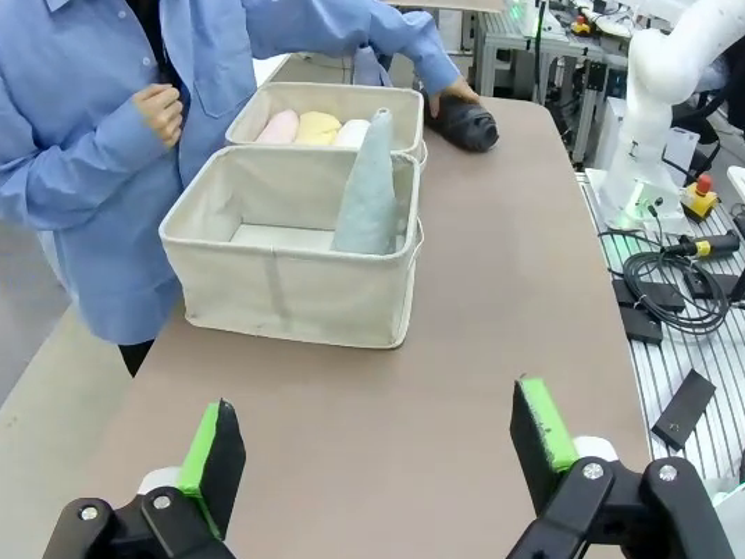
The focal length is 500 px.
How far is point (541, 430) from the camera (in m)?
0.105
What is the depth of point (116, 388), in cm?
163.5
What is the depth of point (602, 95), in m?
2.274
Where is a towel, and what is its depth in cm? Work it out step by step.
Position in the image: (318, 128)
Edges: (299, 126), (337, 131)
Apparent span = sqrt((337 - 299)^2 + (131 - 126)^2) = 38 px
Real span: about 6.7 cm
Distance from the camera = focal length * real span / apparent span = 500 * 6.7 / 38 = 88.2 cm
